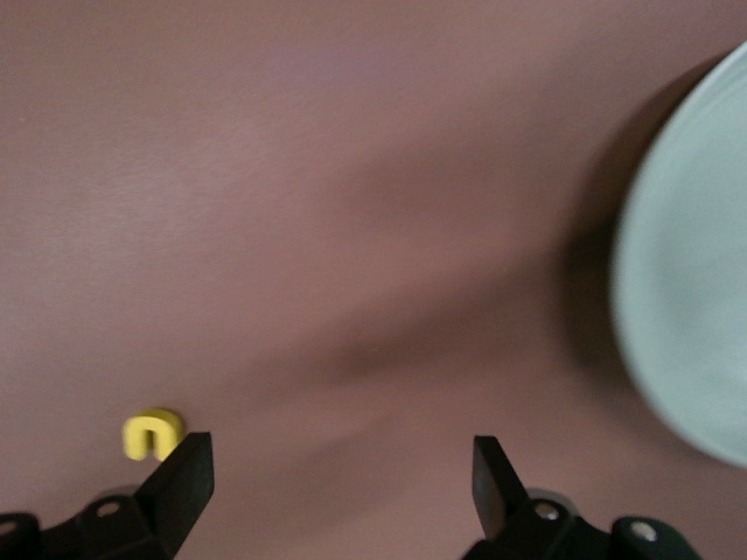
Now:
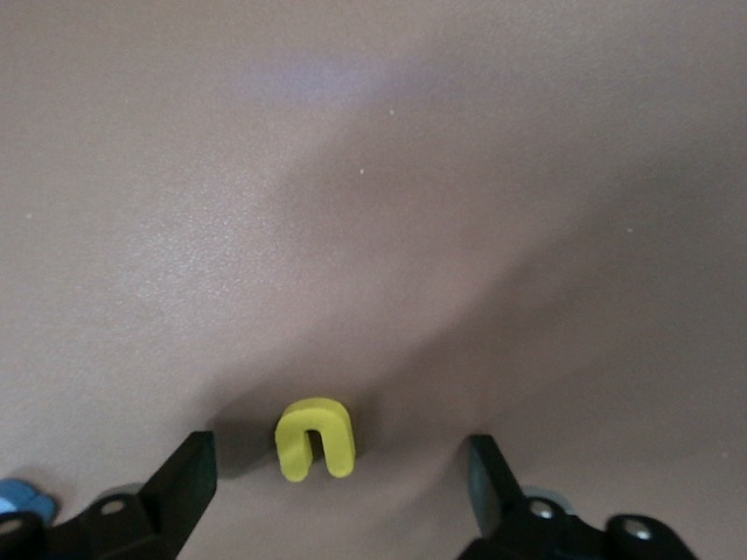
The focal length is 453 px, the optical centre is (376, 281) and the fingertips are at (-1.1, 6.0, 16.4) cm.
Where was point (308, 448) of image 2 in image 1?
[145, 441]
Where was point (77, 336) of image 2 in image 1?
out of view
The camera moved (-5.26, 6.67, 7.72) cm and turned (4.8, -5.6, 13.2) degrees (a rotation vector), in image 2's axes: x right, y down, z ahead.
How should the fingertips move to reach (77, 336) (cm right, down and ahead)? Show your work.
In image 1: out of view, so can't triangulate
Estimated depth ≈ 14.7 cm
Right of the camera = (x − centre x) × depth ÷ focal length = (77 − 376) × 14.7 ÷ 453 = -9.7 cm
Down from the camera = (y − centre y) × depth ÷ focal length = (336 − 281) × 14.7 ÷ 453 = 1.8 cm
From the fingertips = (right, down, depth) − fingertips = (-9.7, 1.8, 14.7) − (-1.1, 6.0, 16.4) = (-8.6, -4.2, -1.7) cm
Between the fingers? no
